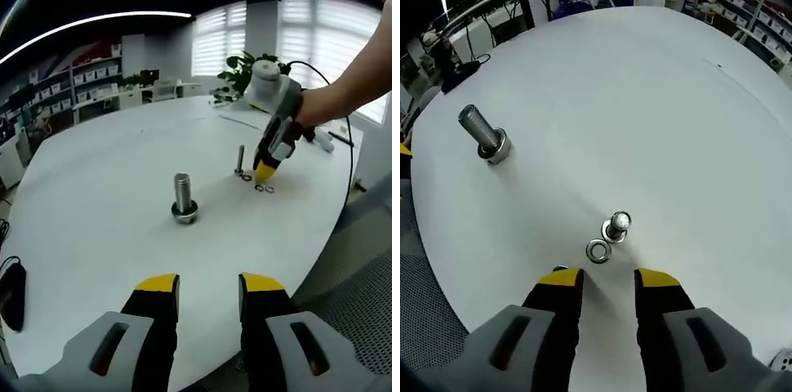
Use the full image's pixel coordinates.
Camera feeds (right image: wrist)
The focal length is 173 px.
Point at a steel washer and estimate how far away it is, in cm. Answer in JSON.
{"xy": [598, 251], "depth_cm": 13.0}
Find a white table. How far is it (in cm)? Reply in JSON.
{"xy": [656, 106], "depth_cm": 17.2}
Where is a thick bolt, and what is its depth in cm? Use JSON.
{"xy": [484, 135], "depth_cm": 12.4}
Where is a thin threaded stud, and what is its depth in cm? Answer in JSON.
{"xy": [618, 225], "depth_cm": 7.8}
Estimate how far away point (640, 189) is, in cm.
14.4
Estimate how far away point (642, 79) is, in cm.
18.8
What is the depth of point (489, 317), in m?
0.109
